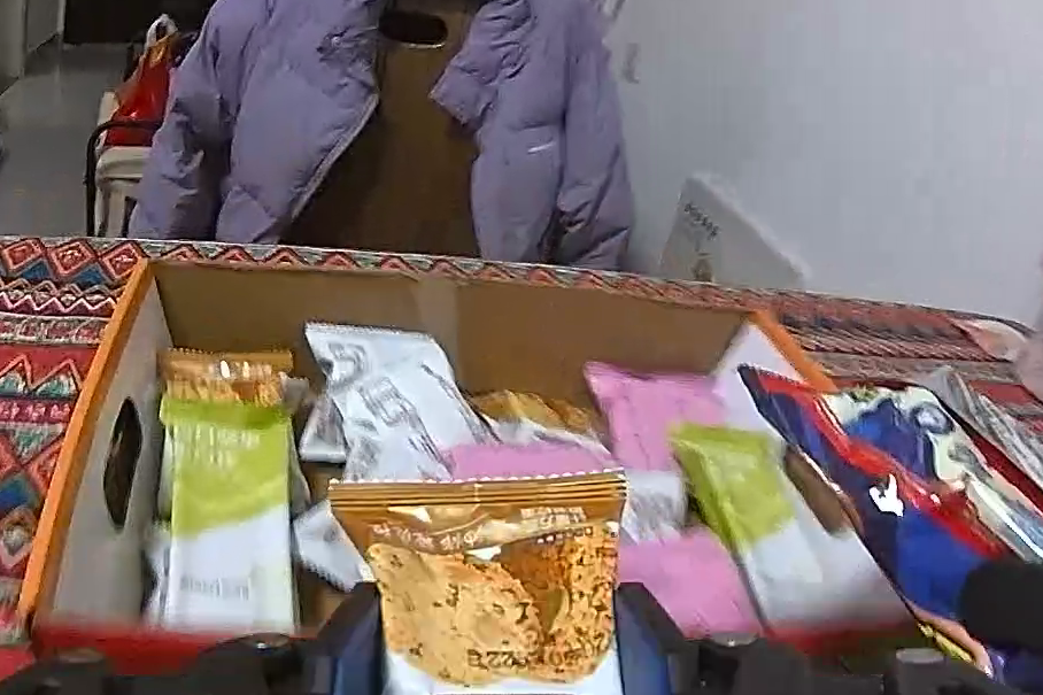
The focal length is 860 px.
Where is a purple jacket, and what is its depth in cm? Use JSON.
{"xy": [277, 85], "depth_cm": 104.1}
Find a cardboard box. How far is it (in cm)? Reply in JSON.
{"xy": [507, 334], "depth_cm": 43.4}
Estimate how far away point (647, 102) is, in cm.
169.7
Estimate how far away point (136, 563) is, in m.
0.290
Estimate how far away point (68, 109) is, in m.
2.964
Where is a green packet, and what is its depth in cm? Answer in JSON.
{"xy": [232, 453], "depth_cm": 31.7}
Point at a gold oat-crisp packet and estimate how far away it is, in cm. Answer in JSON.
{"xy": [494, 578], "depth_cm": 13.8}
